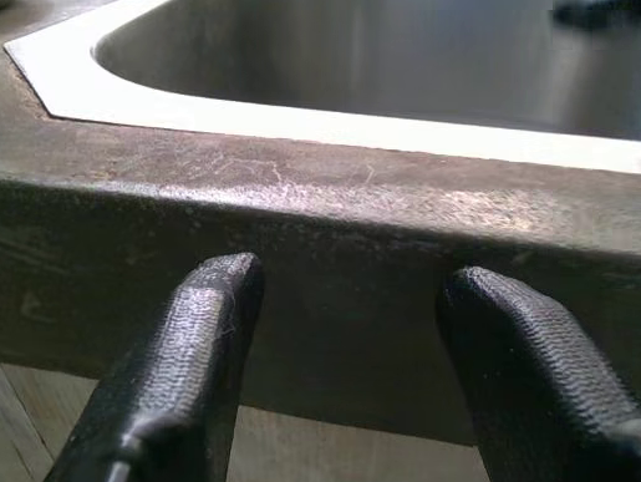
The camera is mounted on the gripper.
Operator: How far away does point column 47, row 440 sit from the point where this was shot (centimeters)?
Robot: 23.9 cm
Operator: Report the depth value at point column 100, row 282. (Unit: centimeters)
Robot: 13.4 cm
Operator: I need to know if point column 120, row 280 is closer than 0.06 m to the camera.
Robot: no
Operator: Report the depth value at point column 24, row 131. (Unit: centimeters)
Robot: 14.4 cm
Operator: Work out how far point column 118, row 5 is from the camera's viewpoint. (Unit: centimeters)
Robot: 29.6 cm
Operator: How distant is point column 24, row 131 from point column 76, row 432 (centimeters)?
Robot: 11.5 cm
